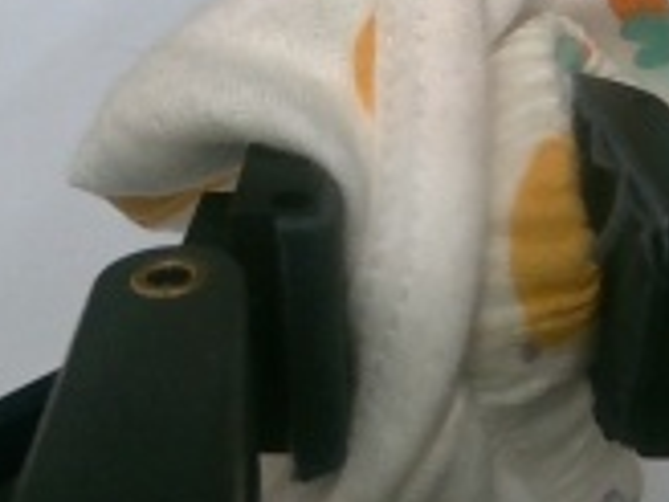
The estimated depth of the cloth seen at (450, 51) from the camera is 9 centimeters.
From the viewpoint of this photo, the surface at (458, 226) is 9 centimeters away.
The segment joining the cloth seen at (450, 51) and the surface at (352, 397) has a length of 4 centimeters.
distance from the surface at (446, 169) to the surface at (14, 120) is roughly 25 centimeters
From the lens, the surface at (14, 120) is about 31 centimeters away.
Looking through the camera, the surface at (352, 397) is about 9 centimeters away.
